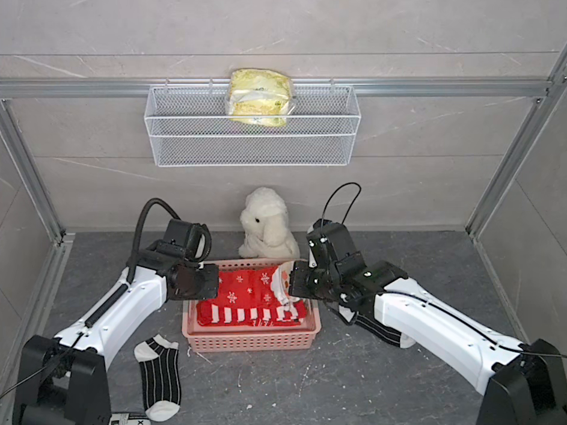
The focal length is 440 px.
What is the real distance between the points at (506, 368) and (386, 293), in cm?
16.7
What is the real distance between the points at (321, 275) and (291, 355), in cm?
29.4
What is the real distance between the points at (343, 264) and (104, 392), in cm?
38.6
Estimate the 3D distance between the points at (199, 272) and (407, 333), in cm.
38.5
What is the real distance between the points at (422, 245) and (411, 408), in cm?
48.2
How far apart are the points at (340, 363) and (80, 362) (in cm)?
64.2
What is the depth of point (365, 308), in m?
0.627
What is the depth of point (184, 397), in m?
0.925
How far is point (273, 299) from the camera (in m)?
0.915
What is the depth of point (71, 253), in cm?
118.9
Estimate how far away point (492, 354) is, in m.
0.496
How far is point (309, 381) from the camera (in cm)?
94.1
